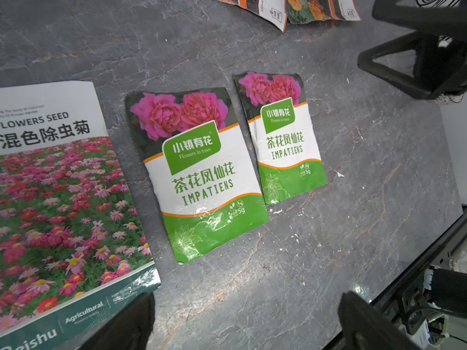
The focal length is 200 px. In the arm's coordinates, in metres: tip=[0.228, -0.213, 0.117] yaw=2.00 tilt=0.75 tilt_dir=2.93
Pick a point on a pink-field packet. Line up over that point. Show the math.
Pink-field packet: pixel (55, 259)
Spot straight below the gripper: (190, 254)
Offset right in the picture ≈ -0.095 m
Offset up in the picture ≈ 0.006 m, after correcting for the viewing angle (in raw pixels, the point is below the landing spot)
Picture right, in the arm's axes = (cos(yaw), sin(yaw)) = (cos(2.00), sin(2.00)) = (-0.416, 0.909)
Picture up, in the arm's axes = (-sin(yaw), cos(yaw)) = (-0.909, -0.416)
Move = offset right * picture right + offset up * picture up = -0.095 * (-0.416, 0.909) + 0.006 * (-0.909, -0.416) = (0.034, -0.089) m
Goal = tip + move = (0.228, -0.213) + (0.034, -0.089) = (0.262, -0.302) m
Length of the move = sqrt(0.034^2 + (-0.089)^2) = 0.095 m
Lined up to begin with (within 0.02 m)? 0.095 >= 0.02, so no
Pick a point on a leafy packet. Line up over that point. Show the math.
Leafy packet: pixel (273, 97)
Spot straight below the gripper: (190, 254)
Offset right in the picture ≈ 0.097 m
Offset up in the picture ≈ 0.166 m
Picture right, in the arm's axes = (cos(yaw), sin(yaw)) = (cos(2.00), sin(2.00)) = (-0.416, 0.909)
Picture up, in the arm's axes = (-sin(yaw), cos(yaw)) = (-0.909, -0.416)
Move = offset right * picture right + offset up * picture up = 0.097 * (-0.416, 0.909) + 0.166 * (-0.909, -0.416) = (-0.191, 0.019) m
Goal = tip + move = (0.228, -0.213) + (-0.191, 0.019) = (0.037, -0.194) m
Length of the move = sqrt((-0.191)^2 + 0.019^2) = 0.192 m
Lined up to begin with (within 0.02 m)? 0.192 >= 0.02, so no
